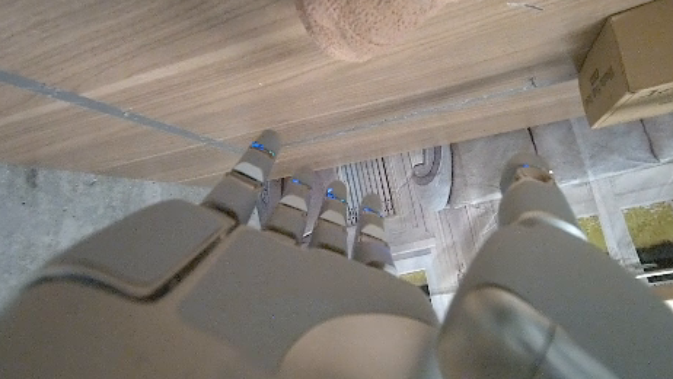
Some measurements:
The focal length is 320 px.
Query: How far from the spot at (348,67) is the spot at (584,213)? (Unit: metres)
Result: About 0.578 metres.
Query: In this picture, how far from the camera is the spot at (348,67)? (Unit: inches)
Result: About 11.6 inches.
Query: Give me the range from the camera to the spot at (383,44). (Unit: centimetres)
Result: About 15.2 centimetres.
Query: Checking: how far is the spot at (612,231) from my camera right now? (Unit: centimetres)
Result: About 58.5 centimetres.
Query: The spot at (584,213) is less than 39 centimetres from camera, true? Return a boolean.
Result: False
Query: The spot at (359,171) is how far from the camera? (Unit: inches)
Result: About 30.1 inches.
